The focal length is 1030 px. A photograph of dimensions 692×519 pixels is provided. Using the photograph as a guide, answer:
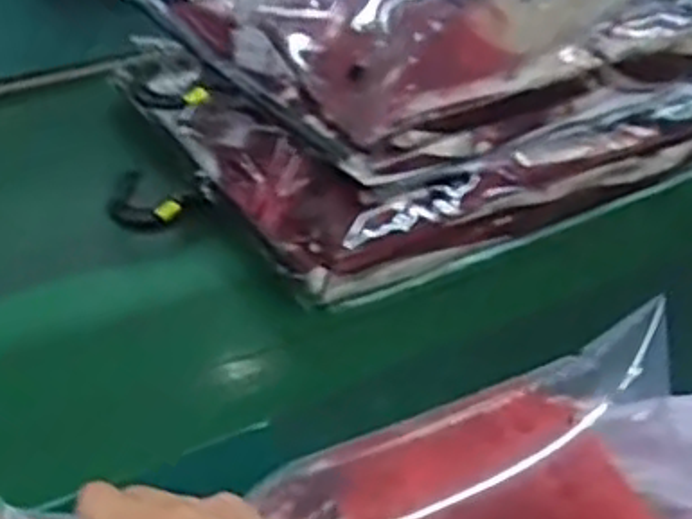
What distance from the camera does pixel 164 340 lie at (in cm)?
67.1

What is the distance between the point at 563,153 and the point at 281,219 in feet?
0.685

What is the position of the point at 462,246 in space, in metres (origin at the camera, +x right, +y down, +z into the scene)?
(0.081, -0.008, 0.728)

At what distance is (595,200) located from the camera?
0.790 m

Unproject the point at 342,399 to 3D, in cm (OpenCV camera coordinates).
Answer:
(-0.2, 8.4, 61.6)

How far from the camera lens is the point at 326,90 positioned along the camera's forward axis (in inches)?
27.64

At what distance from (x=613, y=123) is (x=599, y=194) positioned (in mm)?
53

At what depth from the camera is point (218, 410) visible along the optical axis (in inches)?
25.12

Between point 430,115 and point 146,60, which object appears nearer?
point 430,115

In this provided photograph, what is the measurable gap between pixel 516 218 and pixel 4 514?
42.3 centimetres

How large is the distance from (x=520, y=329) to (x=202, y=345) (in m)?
0.207

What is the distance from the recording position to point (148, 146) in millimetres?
788

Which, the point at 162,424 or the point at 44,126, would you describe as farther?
the point at 44,126

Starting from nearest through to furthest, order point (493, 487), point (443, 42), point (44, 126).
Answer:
1. point (493, 487)
2. point (443, 42)
3. point (44, 126)

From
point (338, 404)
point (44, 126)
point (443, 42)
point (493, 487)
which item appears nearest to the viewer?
point (493, 487)

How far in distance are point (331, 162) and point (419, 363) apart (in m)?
0.145

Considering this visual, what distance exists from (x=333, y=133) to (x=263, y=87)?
0.240 feet

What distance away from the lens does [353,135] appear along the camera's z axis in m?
0.679

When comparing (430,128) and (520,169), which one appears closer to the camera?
(430,128)

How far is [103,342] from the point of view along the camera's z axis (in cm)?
65.1

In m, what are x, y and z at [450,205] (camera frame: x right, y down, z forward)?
(0.070, -0.036, 0.713)

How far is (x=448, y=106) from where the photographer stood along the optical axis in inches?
26.38

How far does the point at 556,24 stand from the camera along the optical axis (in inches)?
29.02
